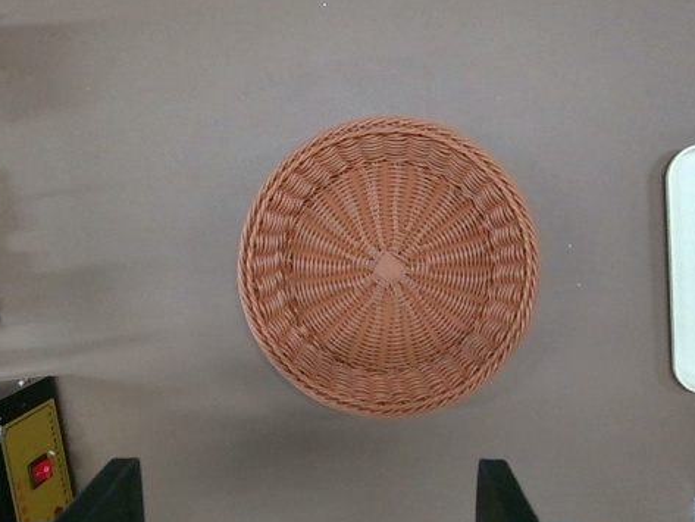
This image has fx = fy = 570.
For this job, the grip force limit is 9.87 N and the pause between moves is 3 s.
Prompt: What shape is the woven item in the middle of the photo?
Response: The woven item is round.

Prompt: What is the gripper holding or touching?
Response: Nothing

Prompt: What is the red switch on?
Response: A yellow panel with black edges

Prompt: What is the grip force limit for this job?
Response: The grip force limit is 9.87 N.

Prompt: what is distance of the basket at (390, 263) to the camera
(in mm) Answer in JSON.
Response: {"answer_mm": 597}

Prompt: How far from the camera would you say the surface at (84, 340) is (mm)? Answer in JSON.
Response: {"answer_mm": 622}

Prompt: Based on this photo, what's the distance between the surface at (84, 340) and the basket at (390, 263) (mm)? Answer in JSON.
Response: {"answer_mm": 343}

